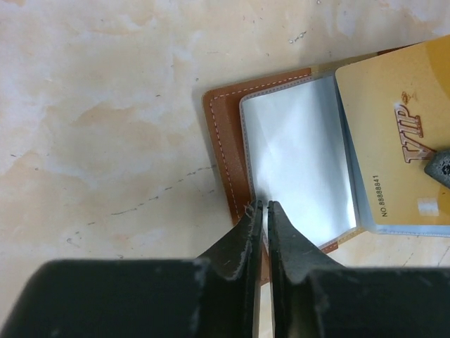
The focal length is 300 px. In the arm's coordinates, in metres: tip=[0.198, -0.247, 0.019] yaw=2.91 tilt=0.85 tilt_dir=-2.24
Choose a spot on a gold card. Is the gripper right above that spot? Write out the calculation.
Gold card: at (409, 89)
Going straight down, the gripper lands at: (257, 204)
Offset right in the picture ~ 0.047 m
Offset up in the picture ~ 0.054 m
Picture right, in the arm's axes = (cos(yaw), sin(yaw)) = (cos(2.91), sin(2.91)) = (-0.973, 0.230)
Picture up, in the arm's axes = (-sin(yaw), cos(yaw)) = (-0.230, -0.973)
Move = offset right * picture right + offset up * picture up = 0.047 * (-0.973, 0.230) + 0.054 * (-0.230, -0.973) = (-0.058, -0.042) m
New position = tip + move = (0.198, -0.247) + (-0.058, -0.042) = (0.140, -0.289) m
Length of the move = sqrt((-0.058)**2 + (-0.042)**2) = 0.072 m
Lined up (within 0.02 m)? 0.072 >= 0.02, so no
